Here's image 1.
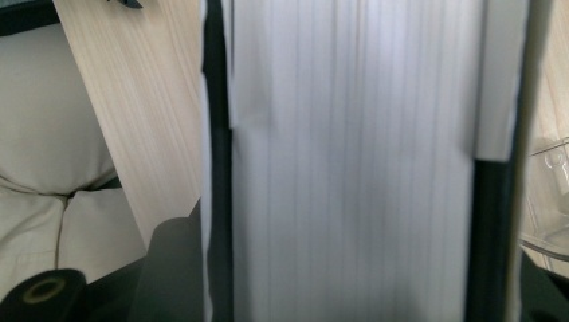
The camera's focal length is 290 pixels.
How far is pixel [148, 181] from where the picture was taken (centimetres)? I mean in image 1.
25
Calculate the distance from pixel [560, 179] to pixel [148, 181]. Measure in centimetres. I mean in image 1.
35
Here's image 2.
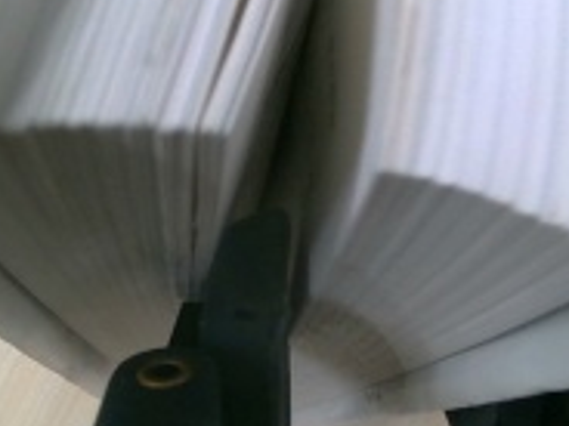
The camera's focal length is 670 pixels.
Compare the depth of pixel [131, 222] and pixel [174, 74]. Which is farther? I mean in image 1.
pixel [131, 222]
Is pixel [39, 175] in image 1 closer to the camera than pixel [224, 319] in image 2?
nope
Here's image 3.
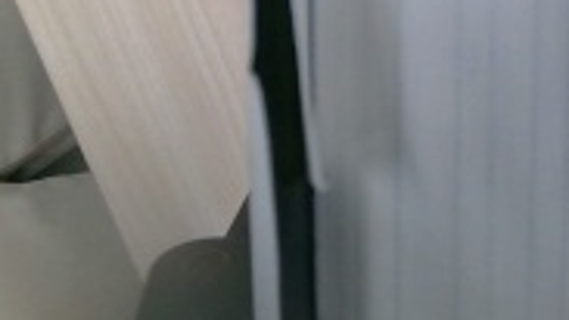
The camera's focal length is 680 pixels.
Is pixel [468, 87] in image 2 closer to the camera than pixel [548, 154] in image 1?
yep
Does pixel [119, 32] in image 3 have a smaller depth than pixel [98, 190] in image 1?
yep
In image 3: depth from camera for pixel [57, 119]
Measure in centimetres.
40
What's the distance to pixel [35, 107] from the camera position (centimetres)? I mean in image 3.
39
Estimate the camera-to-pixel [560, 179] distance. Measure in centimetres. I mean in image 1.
25
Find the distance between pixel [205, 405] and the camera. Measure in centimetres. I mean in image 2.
7
